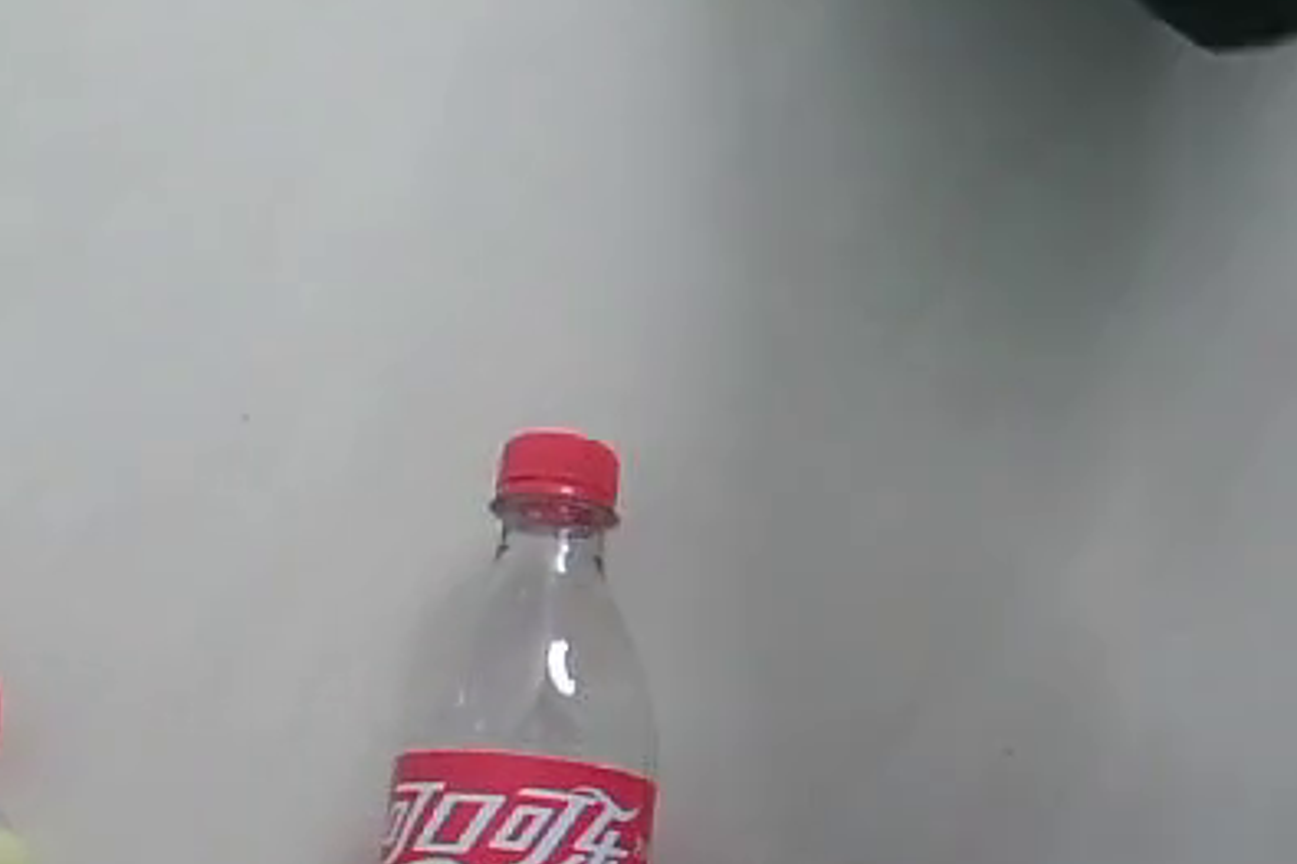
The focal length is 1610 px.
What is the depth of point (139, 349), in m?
0.436
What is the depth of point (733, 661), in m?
0.433
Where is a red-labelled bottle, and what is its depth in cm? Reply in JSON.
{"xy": [517, 829], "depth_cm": 35.1}
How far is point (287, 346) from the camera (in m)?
0.441
